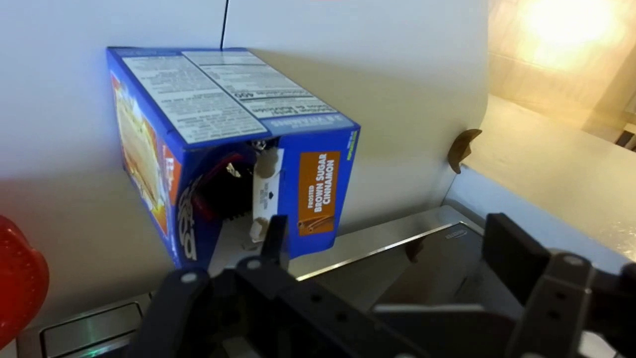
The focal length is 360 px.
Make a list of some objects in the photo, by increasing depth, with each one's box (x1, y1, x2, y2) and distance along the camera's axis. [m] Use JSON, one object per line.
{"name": "blue pop-tarts box", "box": [107, 47, 360, 268], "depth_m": 0.150}
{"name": "red plastic lid", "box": [0, 216, 49, 349], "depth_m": 0.219}
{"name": "brown curved object", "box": [447, 129, 482, 174], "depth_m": 0.549}

